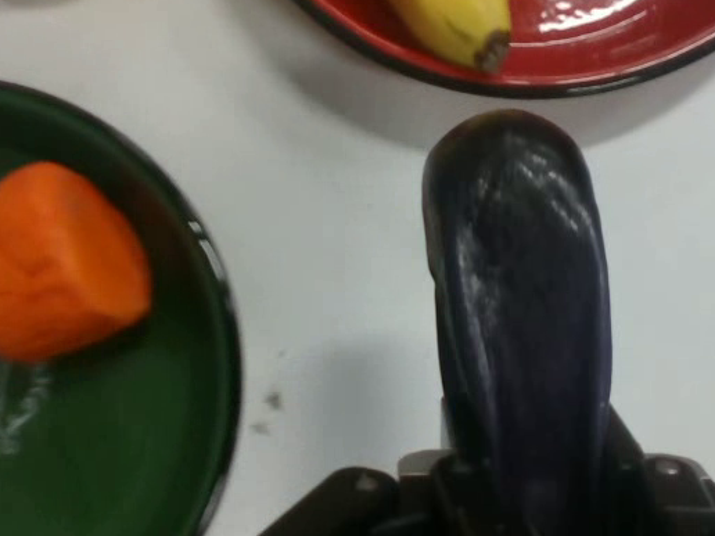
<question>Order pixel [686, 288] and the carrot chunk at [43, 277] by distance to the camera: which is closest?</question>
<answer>the carrot chunk at [43, 277]</answer>
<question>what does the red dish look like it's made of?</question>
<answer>It looks like glossy enameled metal or glazed ceramic with a dark rim, but I can't tell which.</answer>
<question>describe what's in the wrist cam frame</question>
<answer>A dark purple eggplant is at the black gripper over a white surface, with an orange carrot-like chunk on a green plate at left and the tip of a yellow banana on a red plate at the top.</answer>
